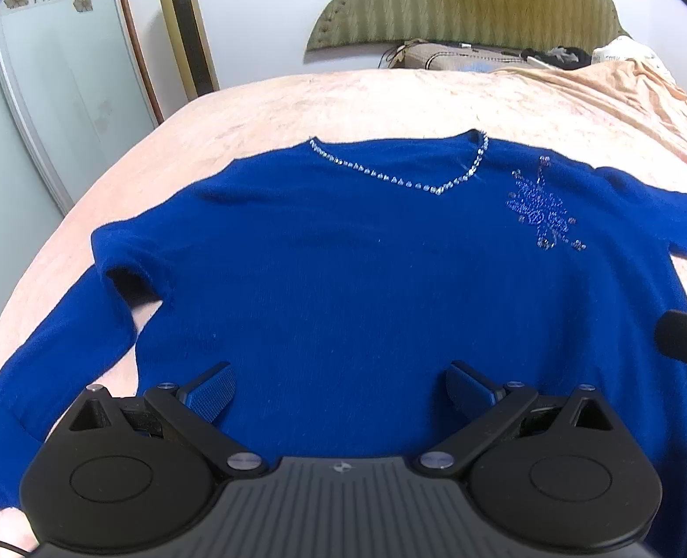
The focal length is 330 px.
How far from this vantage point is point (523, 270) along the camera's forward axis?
0.628 feet

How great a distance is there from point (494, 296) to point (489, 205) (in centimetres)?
9.6

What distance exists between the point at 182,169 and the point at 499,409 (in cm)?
39.2

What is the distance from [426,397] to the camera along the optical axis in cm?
14.4

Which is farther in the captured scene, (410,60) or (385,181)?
(410,60)

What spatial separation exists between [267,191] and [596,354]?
0.266 meters

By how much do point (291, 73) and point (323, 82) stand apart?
0.865 metres

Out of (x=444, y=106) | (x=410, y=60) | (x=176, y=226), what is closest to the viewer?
(x=176, y=226)

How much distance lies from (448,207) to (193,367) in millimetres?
209

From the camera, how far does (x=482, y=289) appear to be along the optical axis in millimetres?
184

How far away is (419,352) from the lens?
0.161 m

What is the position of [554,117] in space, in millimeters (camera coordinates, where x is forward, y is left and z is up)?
(384, -325, 251)

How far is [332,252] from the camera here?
8.40 inches

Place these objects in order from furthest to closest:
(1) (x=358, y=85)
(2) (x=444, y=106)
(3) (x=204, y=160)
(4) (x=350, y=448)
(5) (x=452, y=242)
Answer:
(1) (x=358, y=85), (2) (x=444, y=106), (3) (x=204, y=160), (5) (x=452, y=242), (4) (x=350, y=448)

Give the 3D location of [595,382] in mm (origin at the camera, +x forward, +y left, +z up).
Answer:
(132, -137, -55)

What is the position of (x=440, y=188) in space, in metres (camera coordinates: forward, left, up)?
(0.255, -0.080, 0.074)

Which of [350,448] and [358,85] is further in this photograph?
[358,85]

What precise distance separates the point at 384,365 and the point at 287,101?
473mm

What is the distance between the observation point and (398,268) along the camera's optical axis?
0.655 feet

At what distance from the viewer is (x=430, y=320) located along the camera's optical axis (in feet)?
0.568

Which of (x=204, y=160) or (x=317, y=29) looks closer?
(x=204, y=160)

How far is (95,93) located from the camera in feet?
2.456

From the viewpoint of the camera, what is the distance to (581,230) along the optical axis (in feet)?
0.699
